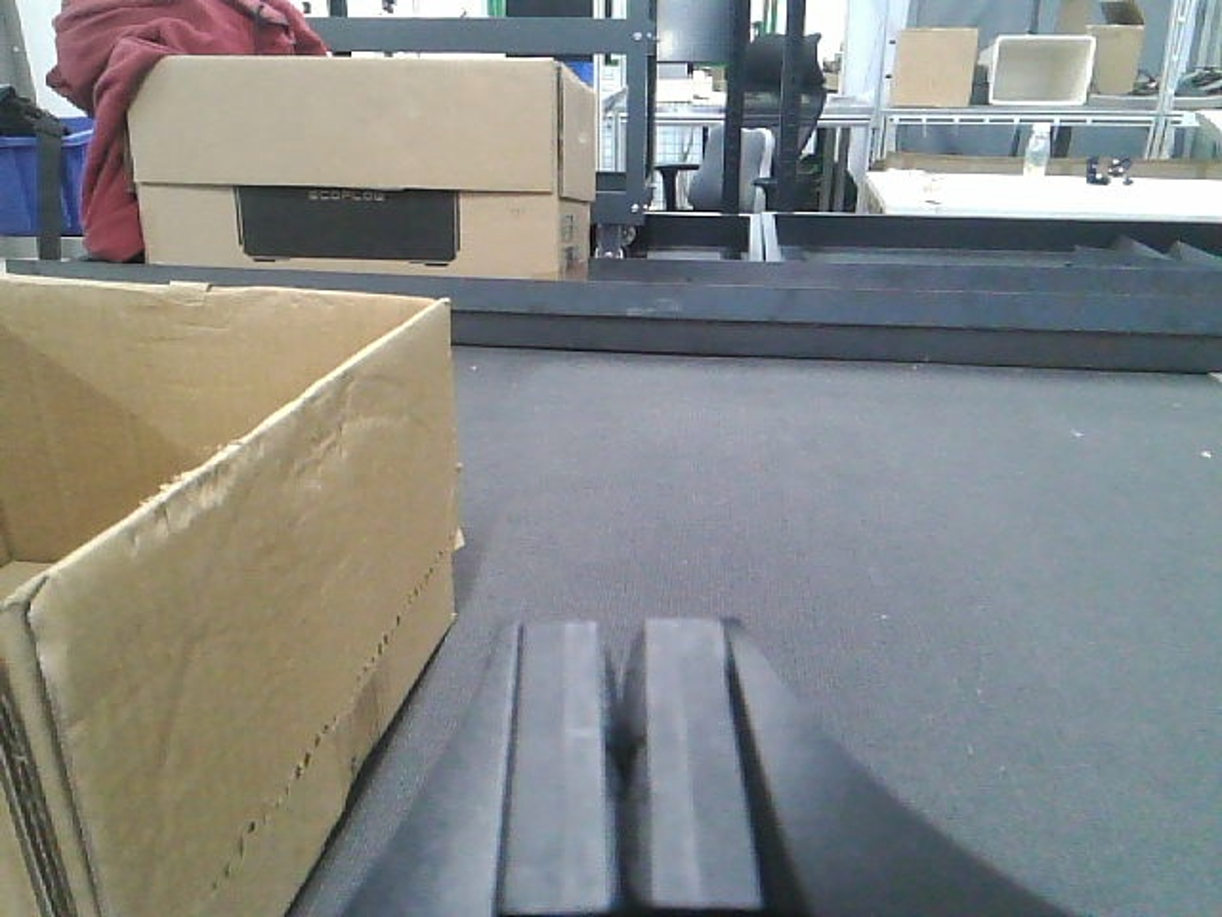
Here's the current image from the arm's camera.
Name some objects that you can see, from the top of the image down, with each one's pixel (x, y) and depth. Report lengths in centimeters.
1. red cloth: [105, 48]; 96.7 cm
2. closed cardboard box: [445, 167]; 93.6 cm
3. white table: [892, 191]; 200.1 cm
4. closed cardboard box: [228, 516]; 28.7 cm

